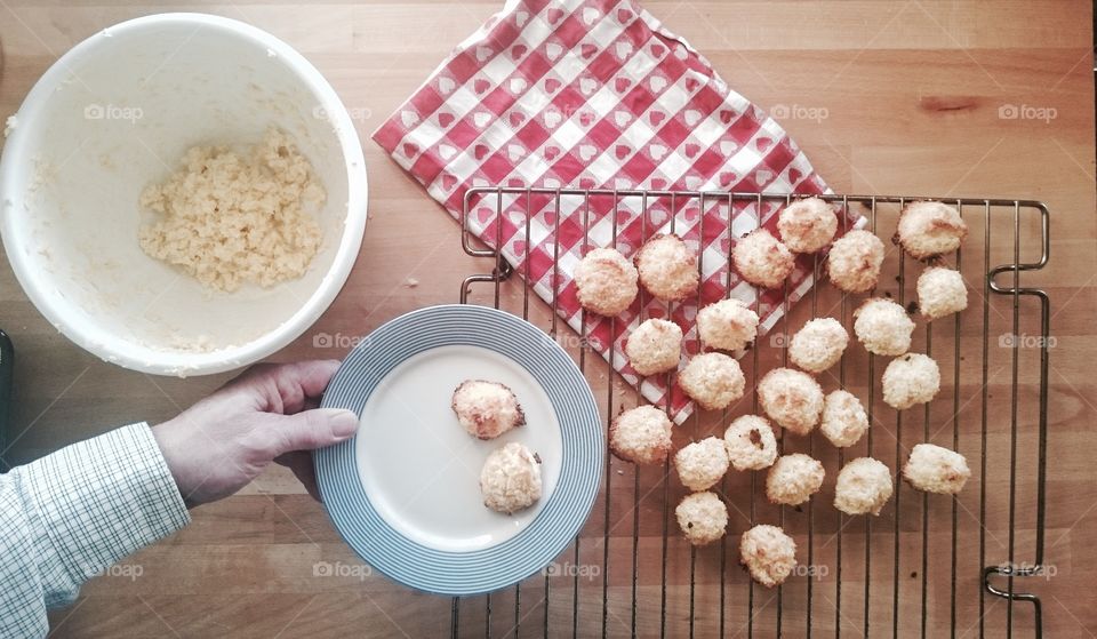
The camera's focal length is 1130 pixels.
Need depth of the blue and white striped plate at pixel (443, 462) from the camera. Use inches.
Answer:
30.7 inches
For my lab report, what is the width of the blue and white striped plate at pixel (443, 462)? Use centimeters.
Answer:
19.6 centimeters
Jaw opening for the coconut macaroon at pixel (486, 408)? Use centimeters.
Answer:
5.1 centimeters
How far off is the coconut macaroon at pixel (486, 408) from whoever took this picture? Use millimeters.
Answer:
755 millimeters
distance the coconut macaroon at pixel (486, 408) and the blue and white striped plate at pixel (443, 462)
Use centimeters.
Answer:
5.5 centimeters
